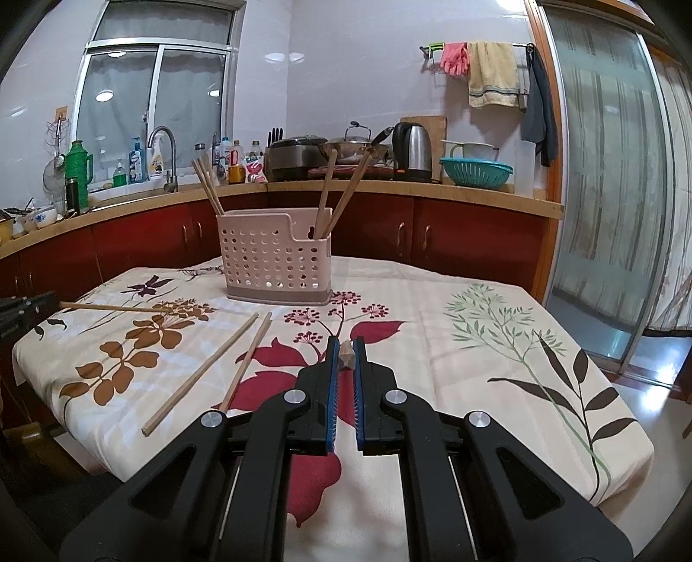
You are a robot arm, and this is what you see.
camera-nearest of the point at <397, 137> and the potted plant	not visible
distance from camera to the pink holder (m)	0.398
distance from the point at <366, 458> to the table at pixel <475, 368> (m)	0.169
